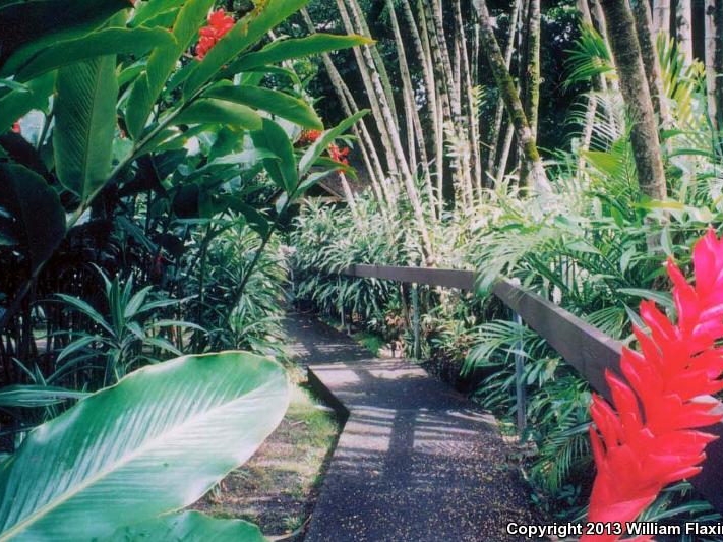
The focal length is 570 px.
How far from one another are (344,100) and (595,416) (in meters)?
5.74

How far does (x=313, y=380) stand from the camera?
4102 mm

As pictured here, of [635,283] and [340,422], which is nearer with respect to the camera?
[635,283]

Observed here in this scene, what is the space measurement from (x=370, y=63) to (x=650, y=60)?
3161 mm

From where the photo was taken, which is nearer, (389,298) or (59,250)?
(59,250)

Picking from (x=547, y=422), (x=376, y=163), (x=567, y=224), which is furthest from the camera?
(x=376, y=163)

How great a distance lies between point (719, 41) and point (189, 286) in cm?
293

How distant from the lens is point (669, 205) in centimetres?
138

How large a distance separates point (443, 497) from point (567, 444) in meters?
0.56

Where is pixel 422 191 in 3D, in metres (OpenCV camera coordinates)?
(0.57, -0.74, 5.30)

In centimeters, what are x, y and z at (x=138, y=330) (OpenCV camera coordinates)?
(-60, 16, 152)

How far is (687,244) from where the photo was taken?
1.61m

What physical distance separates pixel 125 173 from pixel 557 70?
37.0 feet

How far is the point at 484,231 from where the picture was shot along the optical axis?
10.1ft

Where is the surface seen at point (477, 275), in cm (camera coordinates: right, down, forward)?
(49, 2, 239)

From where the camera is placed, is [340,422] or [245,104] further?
[340,422]

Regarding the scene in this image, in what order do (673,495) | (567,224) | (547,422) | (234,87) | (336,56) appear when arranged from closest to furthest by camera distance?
(234,87)
(673,495)
(567,224)
(547,422)
(336,56)

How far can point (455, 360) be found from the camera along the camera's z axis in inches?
146

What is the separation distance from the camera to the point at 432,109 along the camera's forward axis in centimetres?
489

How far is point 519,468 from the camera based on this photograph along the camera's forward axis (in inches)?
91.4

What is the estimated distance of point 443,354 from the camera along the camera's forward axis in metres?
3.99

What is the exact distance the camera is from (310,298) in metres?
8.46

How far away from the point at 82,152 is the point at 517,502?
6.13 feet
